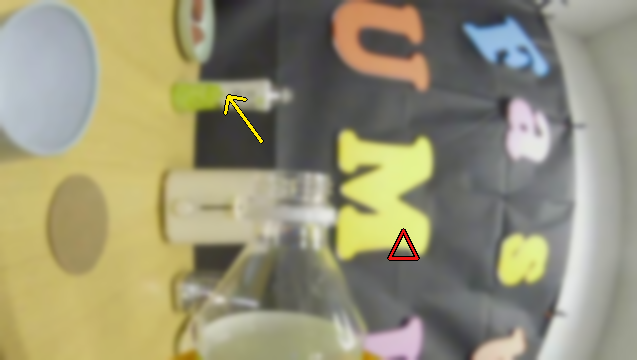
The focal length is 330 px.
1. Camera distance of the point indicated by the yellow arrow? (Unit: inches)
22.0 inches.
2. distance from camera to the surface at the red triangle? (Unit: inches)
35.2 inches.
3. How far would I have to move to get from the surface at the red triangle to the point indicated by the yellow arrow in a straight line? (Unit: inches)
25.3 inches.
